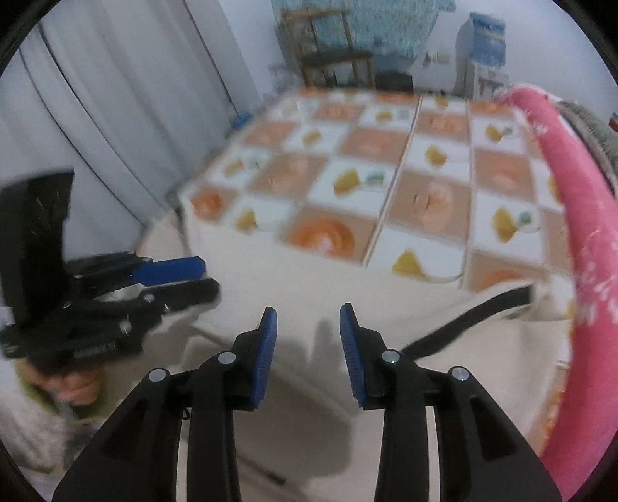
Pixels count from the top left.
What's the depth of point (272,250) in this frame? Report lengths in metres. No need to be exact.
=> ~0.23 meters
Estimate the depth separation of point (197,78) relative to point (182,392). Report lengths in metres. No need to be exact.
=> ~1.10 meters
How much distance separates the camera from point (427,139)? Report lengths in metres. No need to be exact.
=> ~0.30 meters
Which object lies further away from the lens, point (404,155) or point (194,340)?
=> point (404,155)
